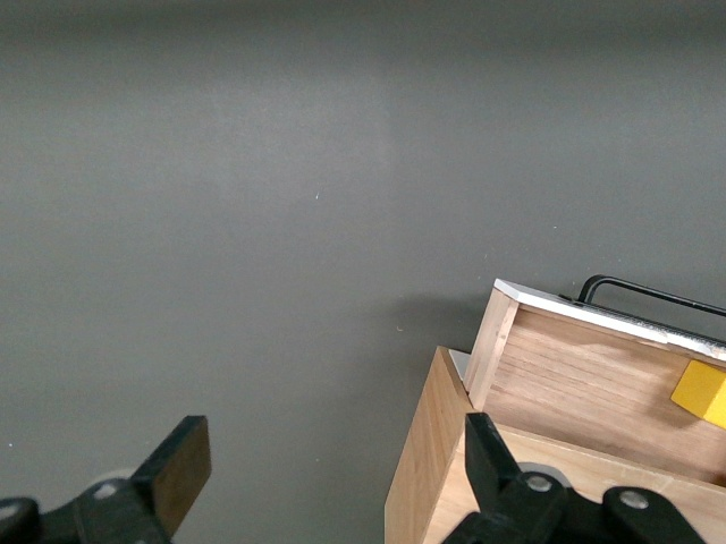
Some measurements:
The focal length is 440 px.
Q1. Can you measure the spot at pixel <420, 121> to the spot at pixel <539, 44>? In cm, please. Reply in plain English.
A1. I get 16.8 cm.

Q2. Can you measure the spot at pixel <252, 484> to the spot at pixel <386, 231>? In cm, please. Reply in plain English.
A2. I get 41.6 cm.

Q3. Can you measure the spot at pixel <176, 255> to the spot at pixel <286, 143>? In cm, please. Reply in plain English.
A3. I get 21.0 cm.

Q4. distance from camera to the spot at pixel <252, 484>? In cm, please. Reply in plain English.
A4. The camera is 63.9 cm from the spot at pixel <252, 484>.

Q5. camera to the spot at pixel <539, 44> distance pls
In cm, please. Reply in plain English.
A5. The spot at pixel <539, 44> sits about 52.8 cm away.

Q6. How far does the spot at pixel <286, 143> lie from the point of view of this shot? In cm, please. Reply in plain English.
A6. Roughly 55.7 cm.

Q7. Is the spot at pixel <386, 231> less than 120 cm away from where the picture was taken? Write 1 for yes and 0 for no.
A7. 1

